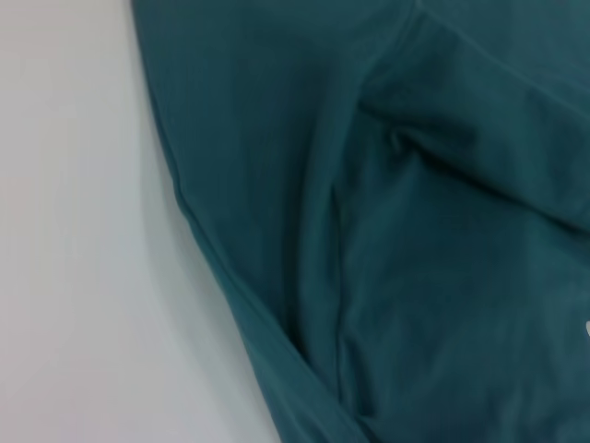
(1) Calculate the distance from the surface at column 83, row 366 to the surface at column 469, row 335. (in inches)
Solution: 6.4 in
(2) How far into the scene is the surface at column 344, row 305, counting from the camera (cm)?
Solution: 23.4 cm
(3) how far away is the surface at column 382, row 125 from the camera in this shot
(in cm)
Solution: 29.2 cm
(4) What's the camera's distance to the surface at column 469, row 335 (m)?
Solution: 0.252 m
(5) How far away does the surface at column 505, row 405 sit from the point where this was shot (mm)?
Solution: 241 mm
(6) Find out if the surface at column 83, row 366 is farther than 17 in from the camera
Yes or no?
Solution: No
